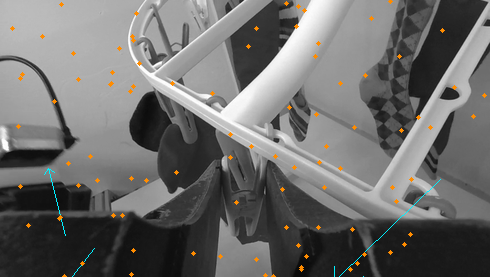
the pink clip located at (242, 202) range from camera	13 centimetres.
